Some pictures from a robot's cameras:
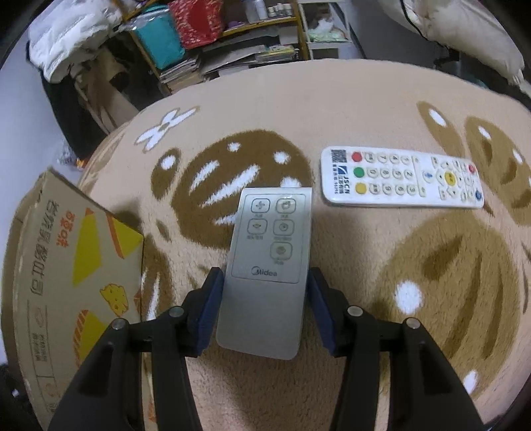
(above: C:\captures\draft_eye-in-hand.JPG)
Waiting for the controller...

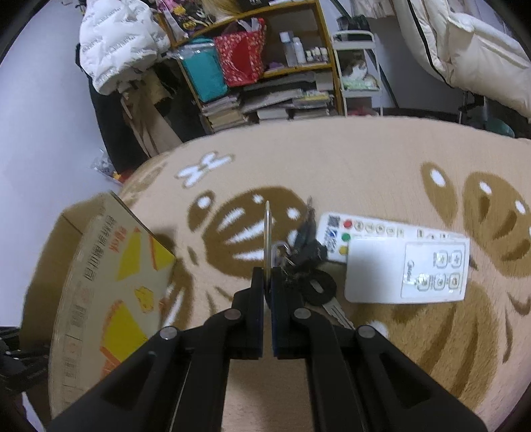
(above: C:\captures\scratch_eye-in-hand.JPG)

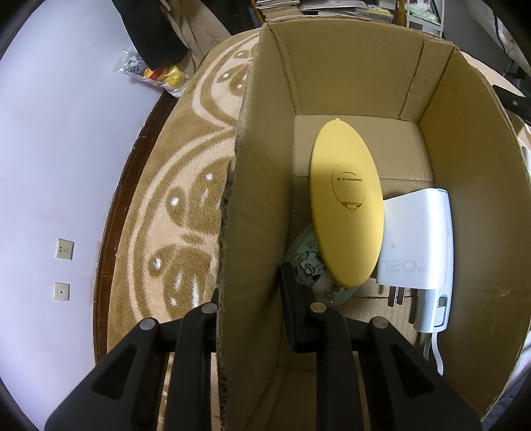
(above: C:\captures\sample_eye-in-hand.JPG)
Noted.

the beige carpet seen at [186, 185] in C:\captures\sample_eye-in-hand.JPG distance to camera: 227 mm.
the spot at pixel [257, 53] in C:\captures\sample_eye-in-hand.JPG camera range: 81 mm.
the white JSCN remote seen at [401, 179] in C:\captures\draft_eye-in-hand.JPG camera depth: 112 mm.
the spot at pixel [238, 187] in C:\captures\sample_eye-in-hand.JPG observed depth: 67 mm.
